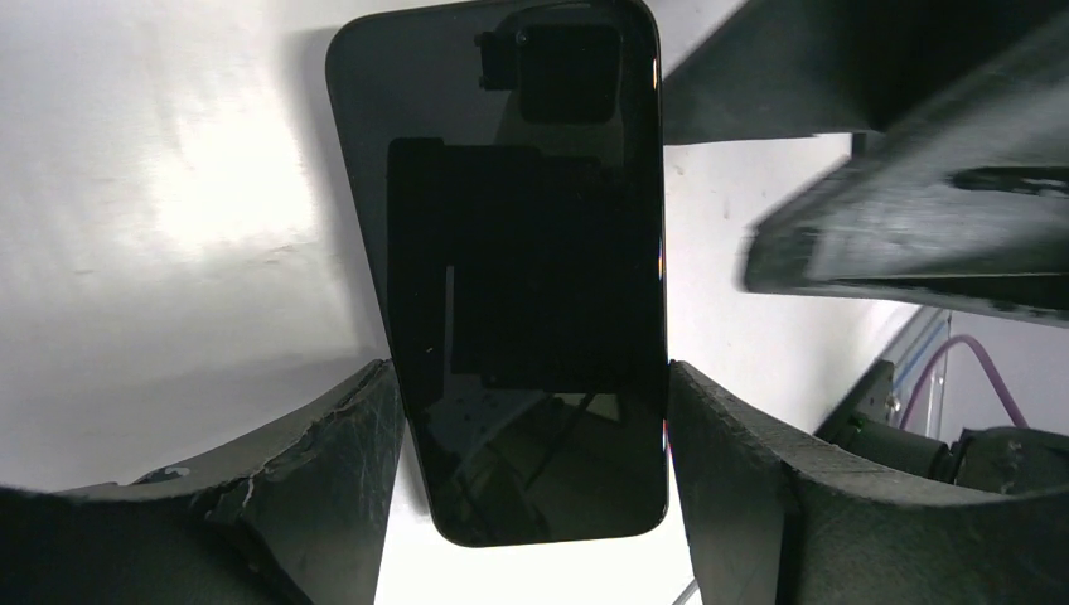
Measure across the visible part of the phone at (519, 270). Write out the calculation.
Actual span ≈ 7.0 cm
Endpoints: (374, 280), (663, 262)
Span in the image = √((663 - 374)² + (280 - 262)²) = 290 px
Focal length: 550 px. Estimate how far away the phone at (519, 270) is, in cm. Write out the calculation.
Distance = focal length × actual span / span in the image = 550 × 7.0 / 290 = 13.3 cm
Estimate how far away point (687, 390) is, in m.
0.128
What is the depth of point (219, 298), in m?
0.122
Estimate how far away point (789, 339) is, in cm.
32.7
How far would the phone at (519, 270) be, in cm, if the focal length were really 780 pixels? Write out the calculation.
Distance = focal length × actual span / span in the image = 780 × 7.0 / 290 = 18.8 cm
